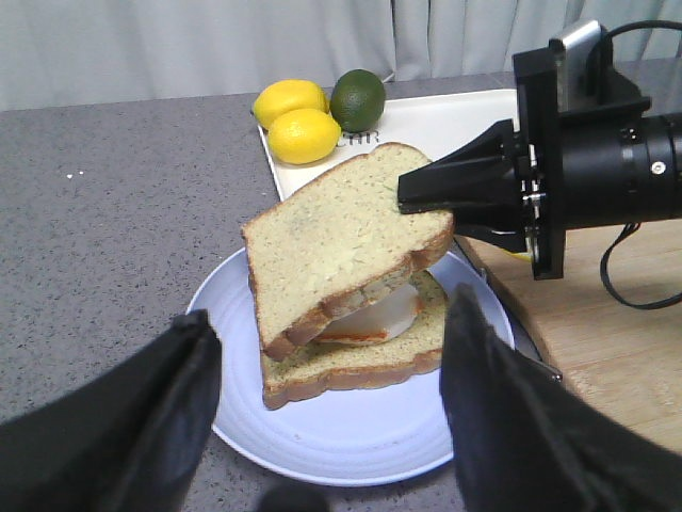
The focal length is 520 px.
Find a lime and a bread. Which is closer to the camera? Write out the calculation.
Lime: at (357, 98), depth: about 60.1 cm
Bread: at (331, 240), depth: about 31.6 cm
Compare the depths: 31.6 < 60.1
Closer to the camera: bread
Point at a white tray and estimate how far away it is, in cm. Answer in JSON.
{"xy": [448, 118], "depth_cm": 67.2}
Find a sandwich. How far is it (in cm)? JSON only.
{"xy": [362, 357], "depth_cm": 34.5}
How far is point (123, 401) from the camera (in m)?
0.073
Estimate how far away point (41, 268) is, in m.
0.442
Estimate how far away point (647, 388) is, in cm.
33.6
